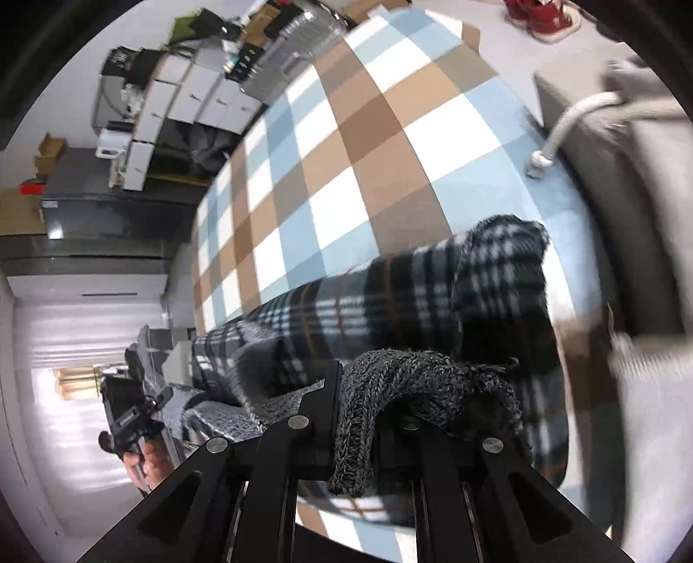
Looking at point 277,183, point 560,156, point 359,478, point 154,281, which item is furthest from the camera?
point 154,281

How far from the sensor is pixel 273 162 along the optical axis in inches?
12.30

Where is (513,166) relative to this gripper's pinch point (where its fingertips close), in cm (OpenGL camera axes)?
(10.1, 12.1, -0.5)

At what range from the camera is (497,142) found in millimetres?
139

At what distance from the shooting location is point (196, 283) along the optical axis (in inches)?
20.12

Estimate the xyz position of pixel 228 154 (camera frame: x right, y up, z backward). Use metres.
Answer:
(-0.793, 0.911, -1.380)

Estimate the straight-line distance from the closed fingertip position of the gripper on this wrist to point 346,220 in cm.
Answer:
14.7

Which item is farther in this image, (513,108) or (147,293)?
(147,293)

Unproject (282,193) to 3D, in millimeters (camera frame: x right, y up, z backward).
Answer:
(-86, 126, -297)

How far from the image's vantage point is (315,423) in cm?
8.3

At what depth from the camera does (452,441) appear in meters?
0.072

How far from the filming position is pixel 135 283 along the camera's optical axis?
222.1cm

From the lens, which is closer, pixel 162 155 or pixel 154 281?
pixel 162 155

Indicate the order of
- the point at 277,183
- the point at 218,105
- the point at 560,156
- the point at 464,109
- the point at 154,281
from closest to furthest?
the point at 560,156, the point at 464,109, the point at 277,183, the point at 218,105, the point at 154,281

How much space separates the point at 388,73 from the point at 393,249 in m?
0.187

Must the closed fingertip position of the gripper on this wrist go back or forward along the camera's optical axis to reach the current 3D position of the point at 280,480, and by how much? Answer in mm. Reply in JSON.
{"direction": "back", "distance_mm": 74}

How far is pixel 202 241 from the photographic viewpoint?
0.494m

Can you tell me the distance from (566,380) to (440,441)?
10.8cm

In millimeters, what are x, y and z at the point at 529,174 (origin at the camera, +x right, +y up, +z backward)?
(108, 77, -126)

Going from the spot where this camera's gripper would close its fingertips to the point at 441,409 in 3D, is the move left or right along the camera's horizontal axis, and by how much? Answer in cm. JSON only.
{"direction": "right", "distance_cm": 3.3}

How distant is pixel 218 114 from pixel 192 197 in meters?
0.813

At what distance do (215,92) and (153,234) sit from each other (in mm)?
1491

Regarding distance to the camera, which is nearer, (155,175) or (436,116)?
(436,116)

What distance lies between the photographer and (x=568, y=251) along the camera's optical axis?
11.5 cm

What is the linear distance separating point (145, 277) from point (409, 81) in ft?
10.308

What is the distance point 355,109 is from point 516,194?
183 mm

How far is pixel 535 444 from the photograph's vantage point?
0.105m
